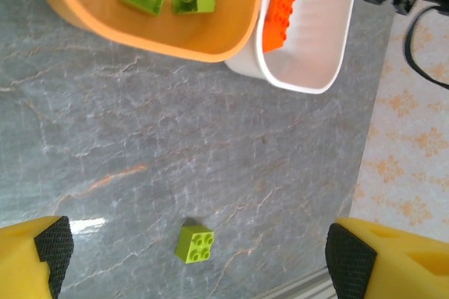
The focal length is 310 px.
If you cut out the orange lego near <279, 11> and the green lego near <196, 240> and pasted them in a row reversing their left-to-right order, which would be leftmost, the orange lego near <279, 11> or the green lego near <196, 240>?
the orange lego
Sweeping upward from the bottom border of the picture, would the orange lego near <279, 11> be reached after the green lego near <196, 240>?
yes
Suppose the frame gets spun around a half turn. Would the green lego near <196, 240> then be to the right or left of the orange lego near <279, 11>?
right
